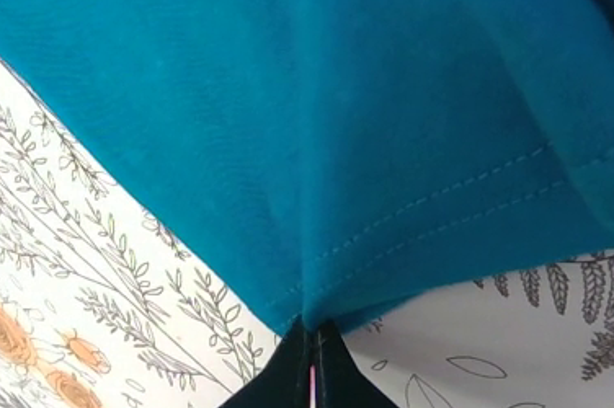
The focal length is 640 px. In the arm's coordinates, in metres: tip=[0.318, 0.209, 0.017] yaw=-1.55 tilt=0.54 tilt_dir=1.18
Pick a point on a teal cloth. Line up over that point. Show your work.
Teal cloth: pixel (386, 79)
Spot straight below the gripper: (319, 324)
Offset right in the image ≈ 0.013 m
Offset up in the image ≈ 0.065 m
Image right, in the arm's axes = (cos(yaw), sin(yaw)) = (cos(-1.55), sin(-1.55)) = (0.021, -1.000)
Image up, in the arm's axes = (-sin(yaw), cos(yaw)) = (1.000, 0.021)
Move = offset right × image right + offset up × image up = 0.013 × (0.021, -1.000) + 0.065 × (1.000, 0.021) = (0.065, -0.012) m
New position = tip + move = (0.318, 0.209) + (0.065, -0.012) = (0.383, 0.197) m
Distance to move = √(0.065² + (-0.012)²) = 0.066 m
Lined up to begin with (within 0.02 m)? 0.066 ≥ 0.02, so no
